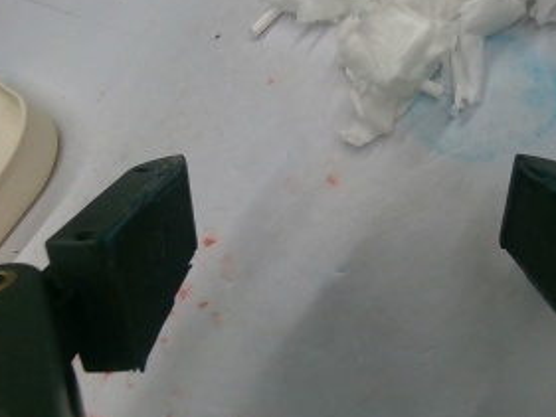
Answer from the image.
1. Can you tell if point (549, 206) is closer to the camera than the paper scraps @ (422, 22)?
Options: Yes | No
Yes
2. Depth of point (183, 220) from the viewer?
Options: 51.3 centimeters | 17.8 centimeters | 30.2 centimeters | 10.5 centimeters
10.5 centimeters
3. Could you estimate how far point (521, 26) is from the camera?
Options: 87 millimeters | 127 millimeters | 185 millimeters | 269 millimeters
127 millimeters
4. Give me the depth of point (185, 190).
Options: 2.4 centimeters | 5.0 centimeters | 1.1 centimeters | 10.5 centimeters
10.5 centimeters
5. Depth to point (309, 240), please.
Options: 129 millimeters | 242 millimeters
129 millimeters
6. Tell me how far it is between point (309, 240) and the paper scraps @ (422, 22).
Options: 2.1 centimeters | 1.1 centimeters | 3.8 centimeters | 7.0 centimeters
7.0 centimeters
